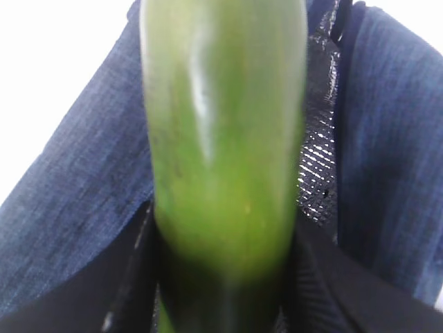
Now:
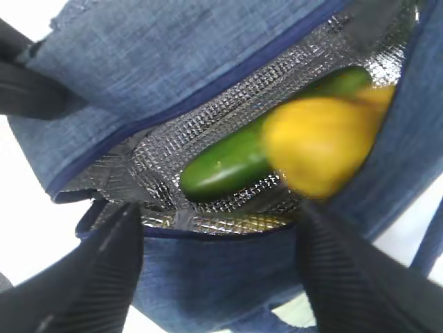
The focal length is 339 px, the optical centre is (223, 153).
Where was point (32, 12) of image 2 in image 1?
[16, 170]
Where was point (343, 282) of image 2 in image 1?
on the gripper
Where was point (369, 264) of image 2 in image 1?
on the gripper
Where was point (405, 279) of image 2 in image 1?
on the gripper
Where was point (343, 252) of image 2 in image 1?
on the gripper
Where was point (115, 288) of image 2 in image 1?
on the gripper
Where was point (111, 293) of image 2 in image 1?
on the gripper
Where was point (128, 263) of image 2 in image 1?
on the gripper
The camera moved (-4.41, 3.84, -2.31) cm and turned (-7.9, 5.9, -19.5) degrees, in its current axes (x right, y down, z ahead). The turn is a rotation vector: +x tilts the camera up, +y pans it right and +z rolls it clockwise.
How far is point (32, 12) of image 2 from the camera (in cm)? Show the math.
In image 1: (16, 170)
Lens distortion: small
Corrected for the turn = (16, 170) rotated by (7.9, -5.9, 19.5) degrees = (-24, 41)
Parallax in x = -24 - 32 = -56 px
Pixels from centre = -24 - 223 = -247 px
Depth = (focal length * move right - pixels from centre * move ahead) / parallax = (339 * (-4.41) - (-247) * (-2.31)) / (-56) = (-1494.99 - 570.57) / (-56) = -2065.56 / (-56) = 36.9 cm
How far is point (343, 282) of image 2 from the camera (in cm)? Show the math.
In image 1: it moves with the camera, so can't triangulate
Depth by eye ~ 8.3 cm
